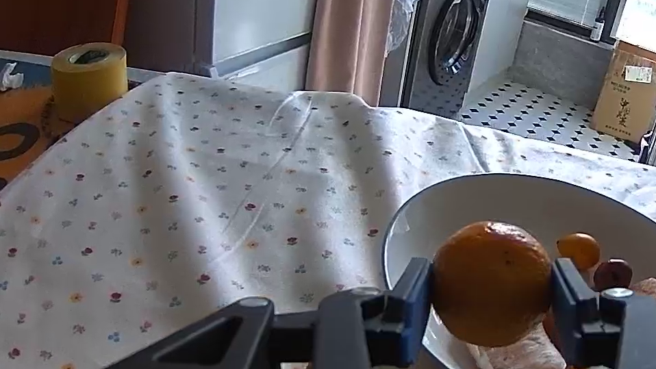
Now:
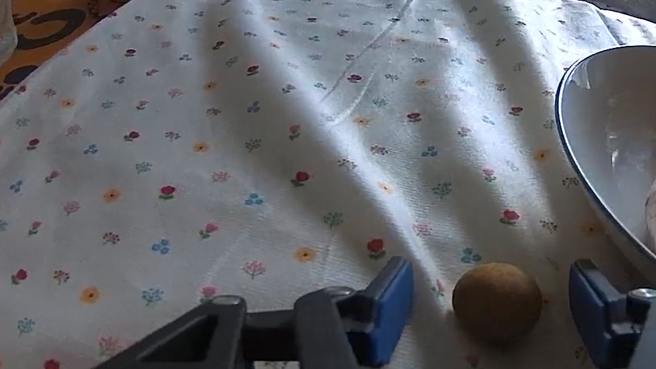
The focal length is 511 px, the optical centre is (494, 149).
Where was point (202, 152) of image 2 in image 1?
[138, 265]
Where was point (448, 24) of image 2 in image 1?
[330, 153]
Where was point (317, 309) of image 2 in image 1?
on the gripper
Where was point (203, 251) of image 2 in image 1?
[142, 340]
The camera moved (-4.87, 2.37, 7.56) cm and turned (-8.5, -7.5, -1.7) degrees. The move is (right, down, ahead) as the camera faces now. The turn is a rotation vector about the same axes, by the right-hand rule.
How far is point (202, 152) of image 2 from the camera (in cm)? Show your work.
Match in image 1: (138, 265)
Lens distortion: too large to triangulate
Depth ≈ 19.2 cm
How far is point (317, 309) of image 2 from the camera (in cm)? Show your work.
Match in image 1: it moves with the camera, so can't triangulate
Depth ≈ 9.1 cm
